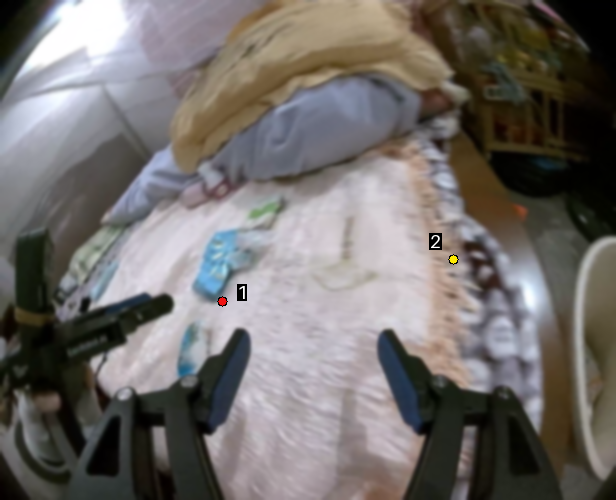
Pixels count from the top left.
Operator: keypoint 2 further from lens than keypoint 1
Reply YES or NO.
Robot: NO.
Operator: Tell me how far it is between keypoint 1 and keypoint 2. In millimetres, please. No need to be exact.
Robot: 275 millimetres.
